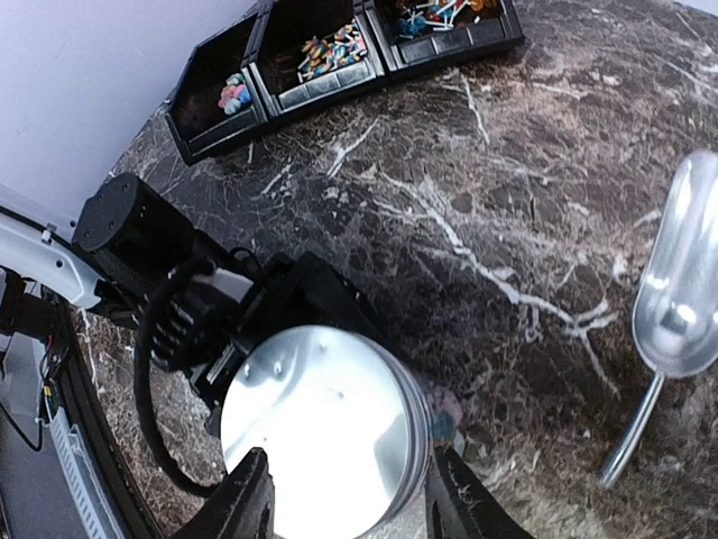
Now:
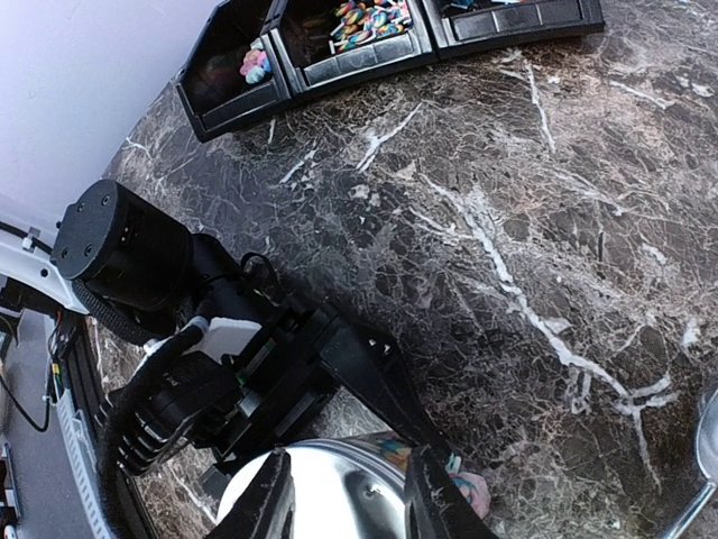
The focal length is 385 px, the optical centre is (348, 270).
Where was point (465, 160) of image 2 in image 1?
[416, 158]
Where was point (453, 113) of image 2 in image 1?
[405, 123]
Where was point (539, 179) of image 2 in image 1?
[477, 165]
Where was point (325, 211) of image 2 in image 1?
[303, 212]
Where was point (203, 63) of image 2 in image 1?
[186, 97]
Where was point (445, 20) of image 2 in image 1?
[394, 48]
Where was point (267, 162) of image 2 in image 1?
[248, 178]
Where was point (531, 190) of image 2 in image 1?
[471, 174]
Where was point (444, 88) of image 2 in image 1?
[396, 104]
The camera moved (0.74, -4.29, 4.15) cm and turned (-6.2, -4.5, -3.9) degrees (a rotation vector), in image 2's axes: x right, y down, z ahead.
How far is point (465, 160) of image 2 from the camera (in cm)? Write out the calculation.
Match in image 1: (416, 158)
Lens distortion: small
Corrected for the turn = (416, 158) rotated by (6.2, 4.5, 3.9) degrees = (460, 115)
Parallax in y = 115 − 160 = -45 px
Pixels from centre = 115 − 270 = -155 px
Depth = (focal length × move down − pixels from centre × move ahead) ÷ parallax = (385 × (-4.29) − (-155) × 4.15) ÷ (-45) = (-1651.65 − (-643.25)) ÷ (-45) = -1008.4 ÷ (-45) = 22.4 cm
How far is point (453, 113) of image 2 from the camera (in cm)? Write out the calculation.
Match in image 1: (405, 123)
Lens distortion: too large to triangulate
Estimated depth ≈ 24.8 cm
